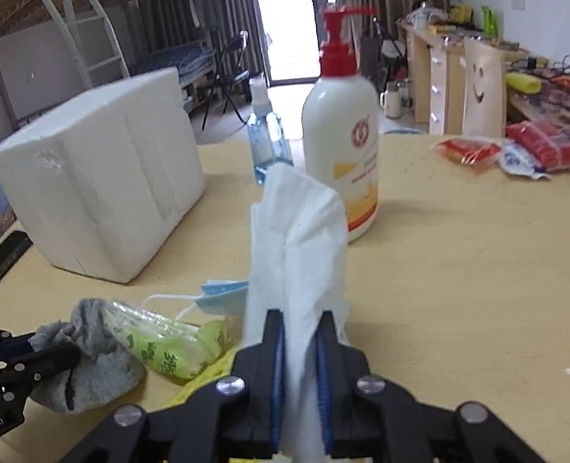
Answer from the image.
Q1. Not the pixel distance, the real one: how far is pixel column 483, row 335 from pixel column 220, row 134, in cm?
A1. About 265.7 centimeters.

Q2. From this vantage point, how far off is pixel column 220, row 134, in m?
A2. About 2.628 meters.

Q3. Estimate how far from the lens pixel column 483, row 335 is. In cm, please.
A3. About 20.3 centimeters.

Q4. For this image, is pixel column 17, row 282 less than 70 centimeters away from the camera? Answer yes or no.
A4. Yes.

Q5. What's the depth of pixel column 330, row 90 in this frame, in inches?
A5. About 8.8 inches.

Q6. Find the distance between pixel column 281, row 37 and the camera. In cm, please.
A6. About 329.2 centimeters.

